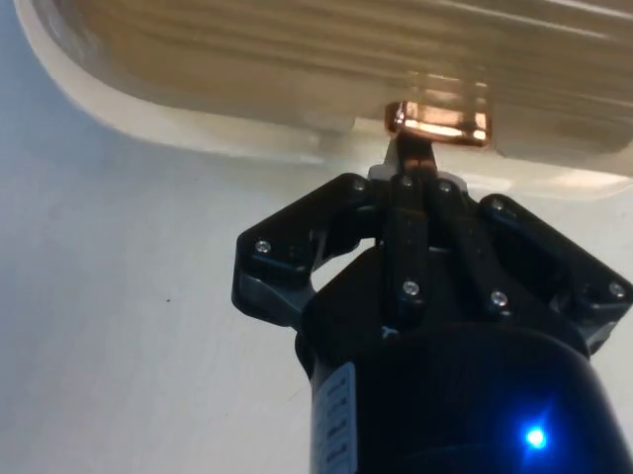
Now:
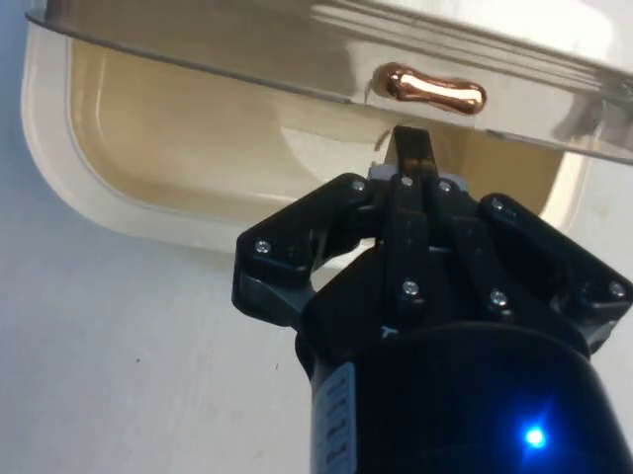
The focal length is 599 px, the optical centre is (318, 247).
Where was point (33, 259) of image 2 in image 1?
[50, 192]
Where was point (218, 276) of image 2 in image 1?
[248, 211]
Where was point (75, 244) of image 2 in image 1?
[94, 176]
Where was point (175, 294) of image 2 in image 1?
[203, 230]
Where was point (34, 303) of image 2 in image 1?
[54, 240]
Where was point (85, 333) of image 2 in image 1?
[110, 271]
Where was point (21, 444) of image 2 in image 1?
[50, 384]
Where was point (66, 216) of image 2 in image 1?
[83, 146]
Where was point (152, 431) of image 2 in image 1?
[184, 370]
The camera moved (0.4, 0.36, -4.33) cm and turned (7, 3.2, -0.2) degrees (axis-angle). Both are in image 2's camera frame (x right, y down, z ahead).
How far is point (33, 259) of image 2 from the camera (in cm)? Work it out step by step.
Match in image 1: (50, 192)
Lens distortion: small
Without the rotation = (50, 192) rotated by (-7, -3.2, 0.2) degrees = (10, 264)
Disparity in x = 10 − 33 = -23 px
Pixels from centre = 10 − 318 = -308 px
Depth = (focal length × move right − pixels from centre × move ahead) ÷ disparity = (599 × 0.4 − (-308) × (-4.33)) ÷ (-23) = (239.6 − 1333.64) ÷ (-23) = -1094.04 ÷ (-23) = 47.6 cm
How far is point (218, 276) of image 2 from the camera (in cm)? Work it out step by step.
Match in image 1: (248, 211)
Lens distortion: small
Without the rotation = (248, 211) rotated by (-7, -3.2, 0.2) degrees = (214, 284)
Disparity in y = 284 − 276 = 8 px, too small to triangulate
Depth by eye ≈ 51.0 cm
